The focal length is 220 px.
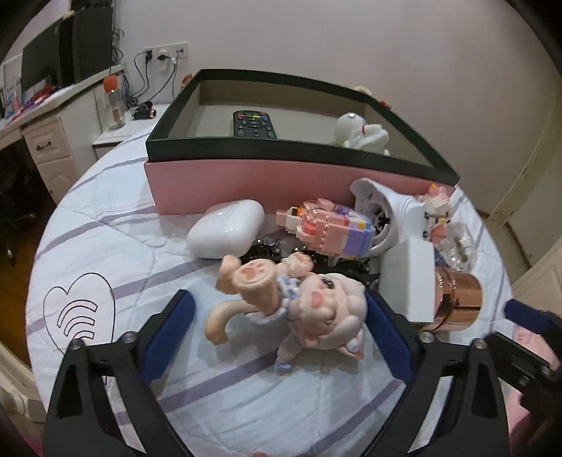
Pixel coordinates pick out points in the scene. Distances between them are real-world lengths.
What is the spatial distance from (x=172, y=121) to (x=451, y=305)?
0.237 m

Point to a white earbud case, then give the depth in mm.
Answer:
(226, 228), 114 mm

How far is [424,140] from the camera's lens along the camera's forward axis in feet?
0.668

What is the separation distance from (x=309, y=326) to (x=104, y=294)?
0.115 meters

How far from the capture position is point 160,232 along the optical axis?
12.9 centimetres

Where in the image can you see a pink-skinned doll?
(299, 302)

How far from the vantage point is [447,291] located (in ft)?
0.310

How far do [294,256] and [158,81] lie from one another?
1.197 meters

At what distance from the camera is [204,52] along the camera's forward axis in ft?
2.391

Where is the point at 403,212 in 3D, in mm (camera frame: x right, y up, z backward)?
(80, 11, -119)

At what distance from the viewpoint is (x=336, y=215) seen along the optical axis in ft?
0.400

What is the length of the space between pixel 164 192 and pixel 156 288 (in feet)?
0.199

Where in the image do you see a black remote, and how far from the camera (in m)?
(253, 125), 0.206 m

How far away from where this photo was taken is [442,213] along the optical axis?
15.1 cm

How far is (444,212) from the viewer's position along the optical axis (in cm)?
15.1

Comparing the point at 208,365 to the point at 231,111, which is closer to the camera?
the point at 208,365

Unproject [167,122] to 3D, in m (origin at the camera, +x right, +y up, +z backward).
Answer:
(-0.081, 0.081, -0.132)

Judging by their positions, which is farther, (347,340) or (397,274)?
(397,274)

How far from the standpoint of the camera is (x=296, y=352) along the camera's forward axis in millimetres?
91

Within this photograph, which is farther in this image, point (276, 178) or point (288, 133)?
point (288, 133)
